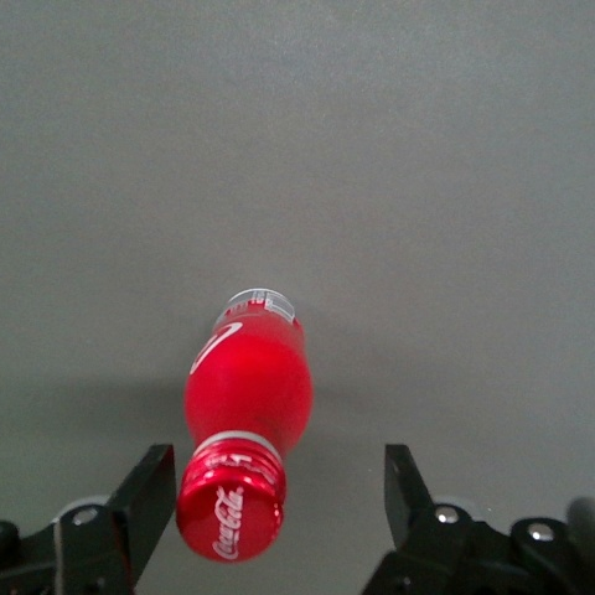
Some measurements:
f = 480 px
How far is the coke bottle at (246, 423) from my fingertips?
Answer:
2.1 cm
